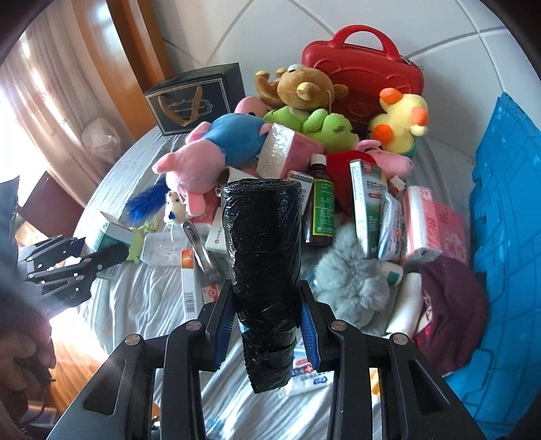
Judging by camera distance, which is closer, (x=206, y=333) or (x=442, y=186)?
(x=206, y=333)

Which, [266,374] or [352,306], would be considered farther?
[352,306]

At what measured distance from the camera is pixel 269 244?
92 millimetres

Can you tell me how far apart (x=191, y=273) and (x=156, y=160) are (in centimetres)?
33.4

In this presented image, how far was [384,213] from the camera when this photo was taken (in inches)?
11.07

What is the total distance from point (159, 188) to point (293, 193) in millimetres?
408

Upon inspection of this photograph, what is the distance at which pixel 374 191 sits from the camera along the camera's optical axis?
283 mm

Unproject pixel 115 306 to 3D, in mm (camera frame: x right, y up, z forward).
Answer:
(-291, -149, 293)

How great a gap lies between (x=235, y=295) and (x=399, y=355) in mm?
83

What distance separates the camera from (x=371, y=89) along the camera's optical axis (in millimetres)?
336

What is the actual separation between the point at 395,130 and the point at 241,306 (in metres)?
0.431

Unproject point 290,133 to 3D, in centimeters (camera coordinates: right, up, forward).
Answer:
(3.3, 13.8, 27.8)

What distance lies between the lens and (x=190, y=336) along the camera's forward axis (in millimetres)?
69

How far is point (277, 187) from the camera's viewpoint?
0.087 m

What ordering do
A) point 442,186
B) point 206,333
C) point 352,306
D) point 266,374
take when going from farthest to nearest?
1. point 442,186
2. point 352,306
3. point 266,374
4. point 206,333

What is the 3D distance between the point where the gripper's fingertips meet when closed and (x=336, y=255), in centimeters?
18.4

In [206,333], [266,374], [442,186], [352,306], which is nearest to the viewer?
[206,333]

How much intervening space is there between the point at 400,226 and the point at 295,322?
10.66 inches

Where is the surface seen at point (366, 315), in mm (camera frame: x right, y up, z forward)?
(132, -117, 239)

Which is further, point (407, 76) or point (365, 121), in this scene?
point (365, 121)

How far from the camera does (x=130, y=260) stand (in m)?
0.343

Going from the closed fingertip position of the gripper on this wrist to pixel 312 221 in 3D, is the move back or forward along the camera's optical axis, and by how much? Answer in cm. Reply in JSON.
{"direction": "forward", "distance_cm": 17.2}

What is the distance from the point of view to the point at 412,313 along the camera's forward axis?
0.759ft

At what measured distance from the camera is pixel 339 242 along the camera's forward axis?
0.290 m

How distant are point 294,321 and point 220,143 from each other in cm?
26.1

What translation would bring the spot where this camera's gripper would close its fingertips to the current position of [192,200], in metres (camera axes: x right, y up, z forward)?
(-0.110, 0.077, 0.155)

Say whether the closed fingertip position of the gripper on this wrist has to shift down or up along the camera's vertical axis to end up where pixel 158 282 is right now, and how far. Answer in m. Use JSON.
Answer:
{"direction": "down", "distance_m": 0.060}
